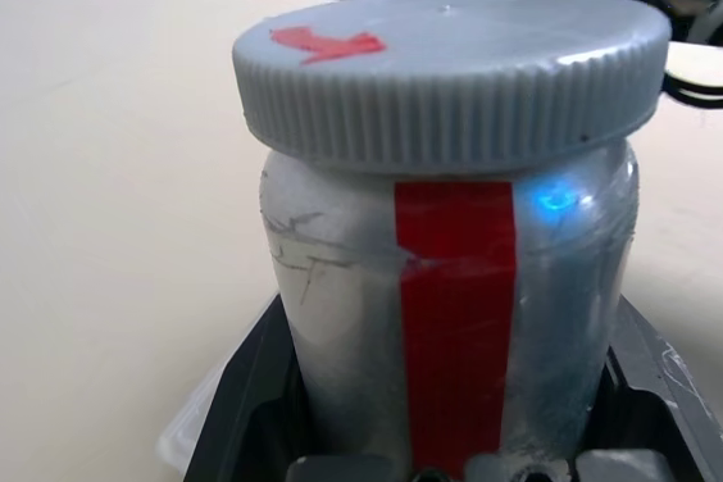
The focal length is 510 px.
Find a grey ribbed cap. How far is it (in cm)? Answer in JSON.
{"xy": [453, 69], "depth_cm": 5.0}
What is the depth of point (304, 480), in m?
0.062
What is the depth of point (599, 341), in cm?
7.7
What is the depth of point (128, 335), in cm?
19.9
